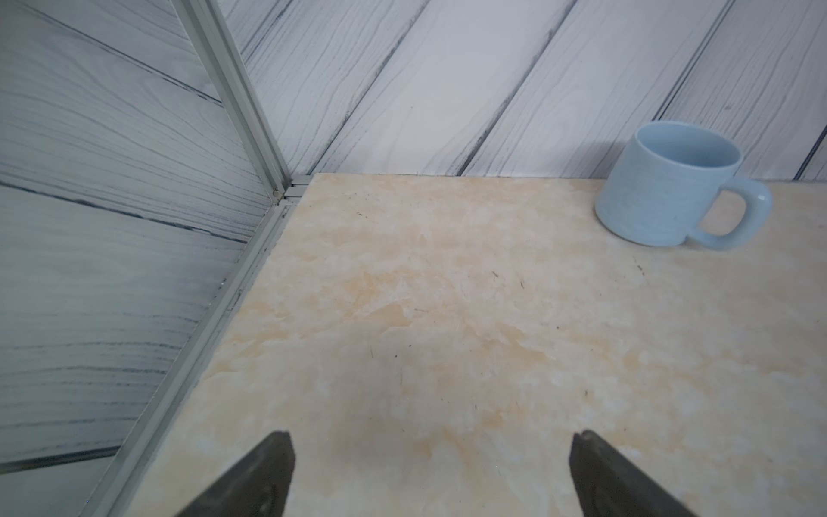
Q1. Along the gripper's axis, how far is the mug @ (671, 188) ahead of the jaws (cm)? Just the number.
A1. 21.0

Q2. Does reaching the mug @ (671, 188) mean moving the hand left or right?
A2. right

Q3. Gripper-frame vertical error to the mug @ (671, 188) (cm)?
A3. 3.1 up

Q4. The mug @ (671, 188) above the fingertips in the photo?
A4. yes

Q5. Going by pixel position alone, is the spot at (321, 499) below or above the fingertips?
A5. below

